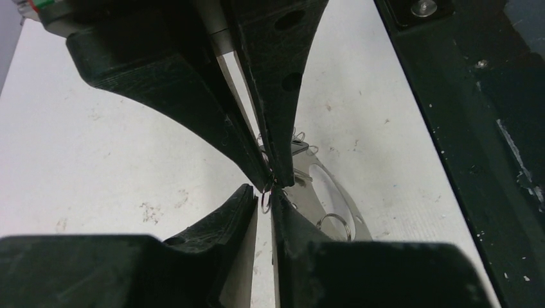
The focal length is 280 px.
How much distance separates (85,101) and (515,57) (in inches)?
24.17

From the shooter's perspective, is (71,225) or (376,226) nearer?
(376,226)

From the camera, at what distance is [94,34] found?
5.7 centimetres

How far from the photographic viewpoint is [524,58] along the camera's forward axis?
304mm

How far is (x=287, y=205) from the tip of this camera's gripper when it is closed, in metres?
0.045

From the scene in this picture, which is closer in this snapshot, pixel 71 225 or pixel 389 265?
pixel 389 265

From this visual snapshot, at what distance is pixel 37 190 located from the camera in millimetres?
425

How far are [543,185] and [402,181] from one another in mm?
121

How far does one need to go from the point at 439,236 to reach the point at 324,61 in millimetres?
250

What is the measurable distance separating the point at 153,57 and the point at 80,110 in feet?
1.663

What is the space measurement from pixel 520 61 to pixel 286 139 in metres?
0.339

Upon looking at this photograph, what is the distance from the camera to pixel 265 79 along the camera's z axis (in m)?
0.089

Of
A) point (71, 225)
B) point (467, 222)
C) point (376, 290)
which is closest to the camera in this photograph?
point (376, 290)

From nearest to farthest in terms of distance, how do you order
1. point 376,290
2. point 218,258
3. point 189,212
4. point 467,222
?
point 376,290 → point 218,258 → point 467,222 → point 189,212

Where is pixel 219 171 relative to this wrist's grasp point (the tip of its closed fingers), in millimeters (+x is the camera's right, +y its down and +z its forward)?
(-60, 0, 205)

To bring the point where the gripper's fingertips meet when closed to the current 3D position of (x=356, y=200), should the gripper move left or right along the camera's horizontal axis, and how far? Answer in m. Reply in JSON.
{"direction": "right", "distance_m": 0.097}

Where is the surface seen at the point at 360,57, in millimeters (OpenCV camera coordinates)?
(118, -131, 363)

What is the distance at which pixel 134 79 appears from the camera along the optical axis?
0.065 metres

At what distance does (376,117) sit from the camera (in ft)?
1.074

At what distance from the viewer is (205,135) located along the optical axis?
0.108 meters

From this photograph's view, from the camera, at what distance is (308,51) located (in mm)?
84

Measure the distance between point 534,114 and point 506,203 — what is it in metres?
0.100

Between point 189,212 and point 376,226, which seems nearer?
point 376,226

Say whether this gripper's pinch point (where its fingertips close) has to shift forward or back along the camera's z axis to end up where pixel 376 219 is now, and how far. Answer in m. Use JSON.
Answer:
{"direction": "forward", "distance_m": 0.138}

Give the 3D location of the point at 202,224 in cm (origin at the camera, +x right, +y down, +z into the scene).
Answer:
(-2.2, 2.1, 8.7)

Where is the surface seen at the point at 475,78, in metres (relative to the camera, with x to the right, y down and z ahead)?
(0.231, -0.089, 0.310)

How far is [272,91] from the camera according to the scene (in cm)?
9.6
